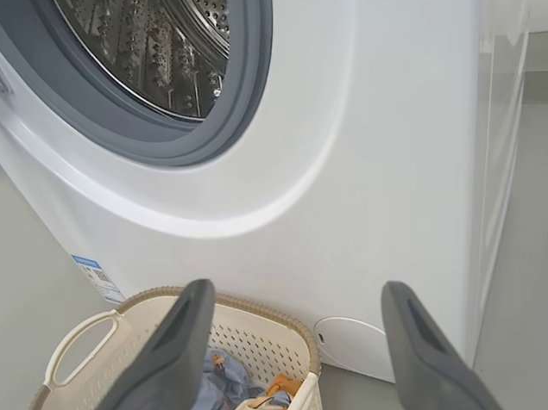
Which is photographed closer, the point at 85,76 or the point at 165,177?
the point at 165,177

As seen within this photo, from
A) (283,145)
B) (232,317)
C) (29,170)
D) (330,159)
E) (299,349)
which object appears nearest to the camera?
(330,159)

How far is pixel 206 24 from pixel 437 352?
0.734 m

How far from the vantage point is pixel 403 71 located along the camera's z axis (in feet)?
0.864

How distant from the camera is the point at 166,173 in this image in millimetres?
467

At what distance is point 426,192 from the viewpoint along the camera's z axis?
0.304 meters

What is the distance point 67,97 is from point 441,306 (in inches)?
17.47

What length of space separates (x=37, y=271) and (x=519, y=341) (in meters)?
0.954

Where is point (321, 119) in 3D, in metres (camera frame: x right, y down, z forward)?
(0.035, -0.063, 0.324)

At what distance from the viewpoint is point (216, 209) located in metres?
0.459

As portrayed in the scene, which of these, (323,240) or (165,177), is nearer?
(323,240)

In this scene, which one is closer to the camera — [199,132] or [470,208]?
[470,208]

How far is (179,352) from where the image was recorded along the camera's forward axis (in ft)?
0.268

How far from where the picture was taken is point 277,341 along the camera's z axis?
0.479m

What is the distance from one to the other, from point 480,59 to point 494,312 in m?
0.422

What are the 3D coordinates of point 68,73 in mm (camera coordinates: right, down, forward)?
(-233, -148, 504)

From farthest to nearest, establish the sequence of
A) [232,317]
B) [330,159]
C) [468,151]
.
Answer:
1. [232,317]
2. [330,159]
3. [468,151]

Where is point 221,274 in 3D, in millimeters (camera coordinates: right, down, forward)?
(-63, 84, 500)

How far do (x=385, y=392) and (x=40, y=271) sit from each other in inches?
31.67

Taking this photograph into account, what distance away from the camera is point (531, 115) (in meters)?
0.926

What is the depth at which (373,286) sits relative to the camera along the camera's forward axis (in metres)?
0.389

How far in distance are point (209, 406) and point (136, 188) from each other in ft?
0.866

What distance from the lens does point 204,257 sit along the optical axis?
1.616 ft
